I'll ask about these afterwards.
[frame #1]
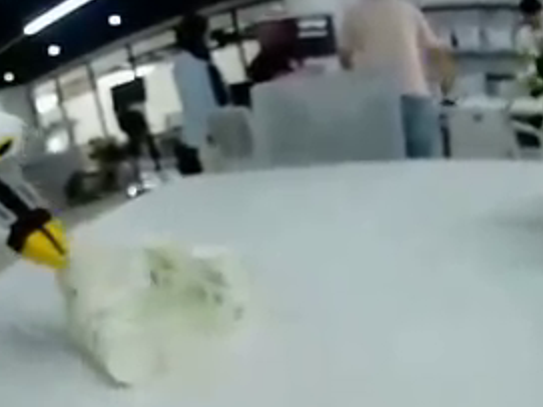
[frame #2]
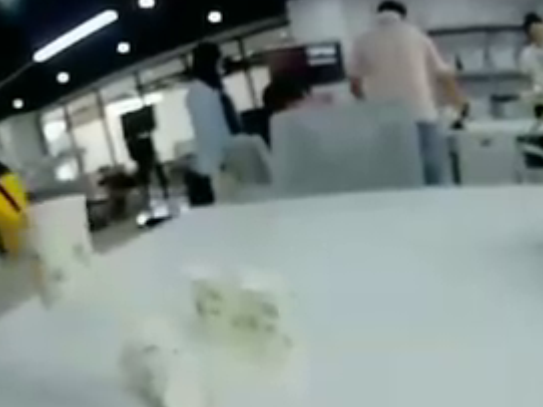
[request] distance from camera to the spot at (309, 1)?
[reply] 508.6 centimetres
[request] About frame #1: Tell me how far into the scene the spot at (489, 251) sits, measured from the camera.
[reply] 49.5 centimetres
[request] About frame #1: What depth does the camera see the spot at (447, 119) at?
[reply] 260.3 centimetres
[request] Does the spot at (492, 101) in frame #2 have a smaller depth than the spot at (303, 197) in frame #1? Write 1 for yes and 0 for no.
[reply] 0
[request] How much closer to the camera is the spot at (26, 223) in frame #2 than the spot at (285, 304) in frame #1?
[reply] 14.8 centimetres
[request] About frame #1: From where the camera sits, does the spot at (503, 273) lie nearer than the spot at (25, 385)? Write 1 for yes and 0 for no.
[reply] 0
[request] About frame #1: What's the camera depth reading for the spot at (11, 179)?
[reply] 38.0 centimetres
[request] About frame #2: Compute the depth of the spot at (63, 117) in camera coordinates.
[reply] 516.9 centimetres
